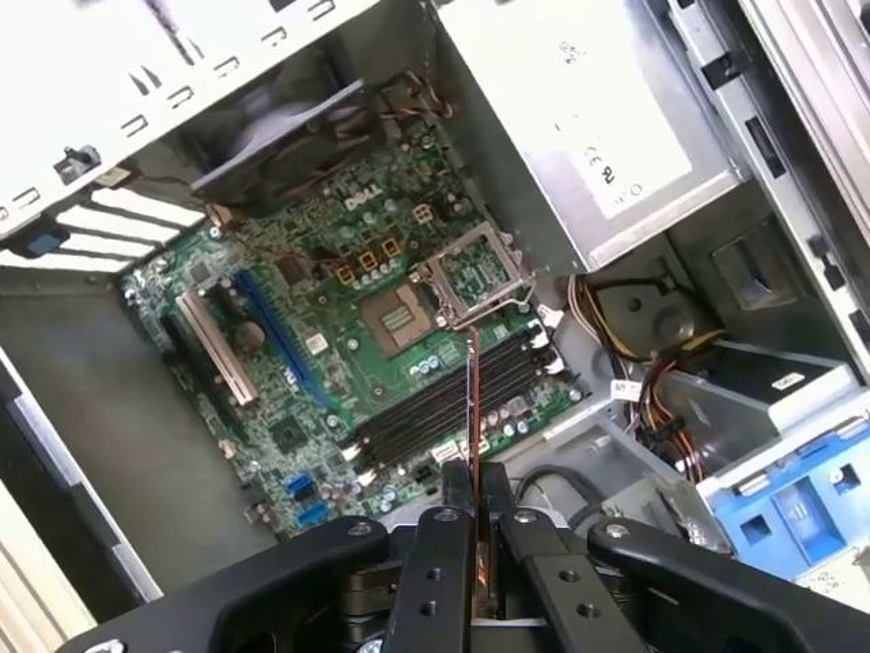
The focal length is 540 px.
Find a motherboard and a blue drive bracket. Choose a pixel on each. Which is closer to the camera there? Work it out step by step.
Motherboard: pixel (309, 325), depth ≈ 37.9 cm
Blue drive bracket: pixel (783, 529), depth ≈ 22.9 cm
Depths: 22.9 < 37.9
Closer: blue drive bracket
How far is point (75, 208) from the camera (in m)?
0.263
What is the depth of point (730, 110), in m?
0.218
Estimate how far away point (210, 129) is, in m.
0.231
